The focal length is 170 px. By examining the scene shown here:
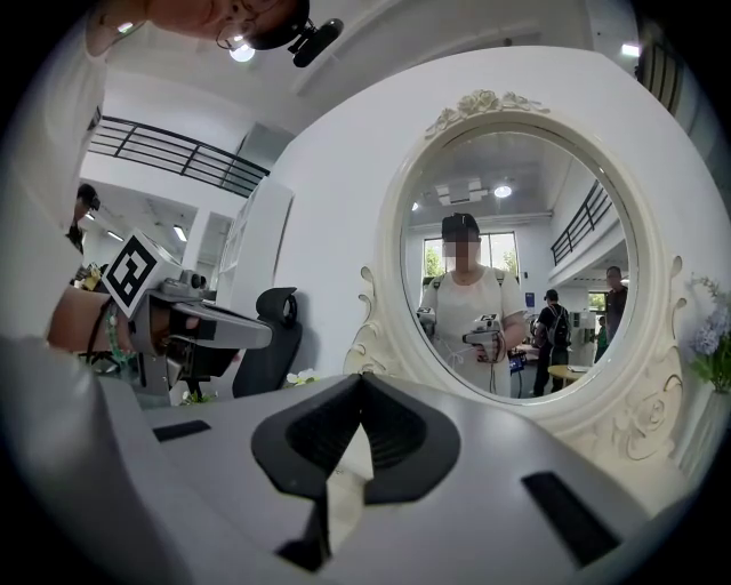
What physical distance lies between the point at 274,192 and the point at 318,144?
594 millimetres

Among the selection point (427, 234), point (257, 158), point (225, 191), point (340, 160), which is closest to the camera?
point (427, 234)

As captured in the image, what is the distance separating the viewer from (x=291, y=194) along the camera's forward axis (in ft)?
3.937

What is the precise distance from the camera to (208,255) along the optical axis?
3054 mm

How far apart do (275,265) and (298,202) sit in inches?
18.54

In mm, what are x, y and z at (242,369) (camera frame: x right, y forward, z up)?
(-619, 709, -407)

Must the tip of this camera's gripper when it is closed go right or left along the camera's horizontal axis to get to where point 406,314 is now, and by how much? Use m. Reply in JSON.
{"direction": "right", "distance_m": 0.080}

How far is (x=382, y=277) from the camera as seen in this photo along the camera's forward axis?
353 millimetres

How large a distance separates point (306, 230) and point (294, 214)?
0.336 metres

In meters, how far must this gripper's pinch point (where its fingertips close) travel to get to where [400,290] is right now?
0.243

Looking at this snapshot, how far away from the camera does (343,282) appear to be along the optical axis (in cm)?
59.7

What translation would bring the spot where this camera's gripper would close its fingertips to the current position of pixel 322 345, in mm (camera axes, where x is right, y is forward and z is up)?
(-154, 499, -157)

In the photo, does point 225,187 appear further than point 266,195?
Yes

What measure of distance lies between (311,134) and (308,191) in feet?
4.217

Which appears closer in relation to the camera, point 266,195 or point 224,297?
point 266,195

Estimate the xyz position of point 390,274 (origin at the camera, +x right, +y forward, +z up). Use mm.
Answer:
(47, 345, 27)

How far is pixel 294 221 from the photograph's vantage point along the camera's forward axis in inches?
41.78

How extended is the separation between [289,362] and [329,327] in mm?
187

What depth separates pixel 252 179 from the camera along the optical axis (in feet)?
10.606

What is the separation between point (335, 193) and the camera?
2.490ft

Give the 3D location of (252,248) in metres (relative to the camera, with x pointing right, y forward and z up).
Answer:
(-0.734, 0.986, 0.258)

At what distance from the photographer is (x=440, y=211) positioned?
343 millimetres

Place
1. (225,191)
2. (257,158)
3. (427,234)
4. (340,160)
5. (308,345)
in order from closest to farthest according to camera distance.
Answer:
(427,234) → (308,345) → (340,160) → (225,191) → (257,158)

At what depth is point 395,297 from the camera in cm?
32.8

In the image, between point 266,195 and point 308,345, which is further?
point 266,195

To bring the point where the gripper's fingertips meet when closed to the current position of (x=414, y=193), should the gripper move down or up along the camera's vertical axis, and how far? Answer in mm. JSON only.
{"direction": "up", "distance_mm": 274}

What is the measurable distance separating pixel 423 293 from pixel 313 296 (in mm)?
508
